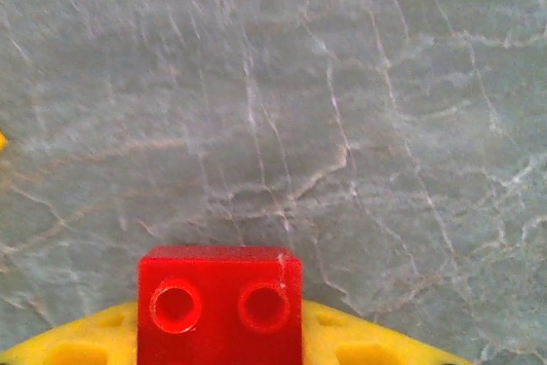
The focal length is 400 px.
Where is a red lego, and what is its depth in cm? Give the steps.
Pixel: (220, 351)
Edge pixels: (138, 333), (301, 333)
Size in pixels = 301 - 138 = 163 px
Actual size ≈ 3.1 cm
Distance = focal length * actual size / size in pixels = 400 * 3.1 / 163 = 7.6 cm
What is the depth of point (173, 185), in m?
0.105
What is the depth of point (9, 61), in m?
0.110
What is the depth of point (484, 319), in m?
0.097
